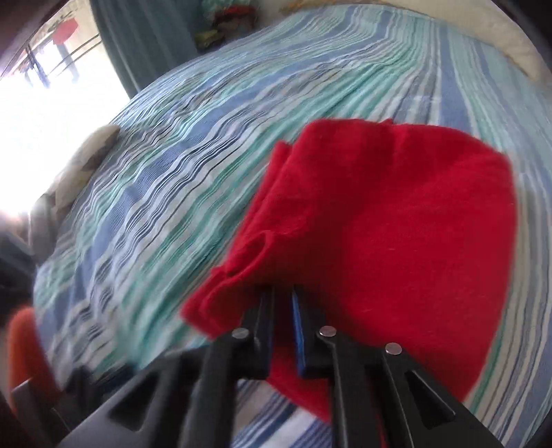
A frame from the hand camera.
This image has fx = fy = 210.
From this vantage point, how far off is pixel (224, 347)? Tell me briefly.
Close to 6.5 centimeters.
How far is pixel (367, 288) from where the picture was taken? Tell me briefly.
10.4 centimeters.
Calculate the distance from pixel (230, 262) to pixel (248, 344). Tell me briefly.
It's about 5.4 centimeters.
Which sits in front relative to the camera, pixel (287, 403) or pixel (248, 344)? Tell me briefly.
Pixel (248, 344) is nearer the lens.
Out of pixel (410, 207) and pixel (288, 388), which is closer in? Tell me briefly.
pixel (288, 388)
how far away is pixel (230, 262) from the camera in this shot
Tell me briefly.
11.6 centimeters or so.
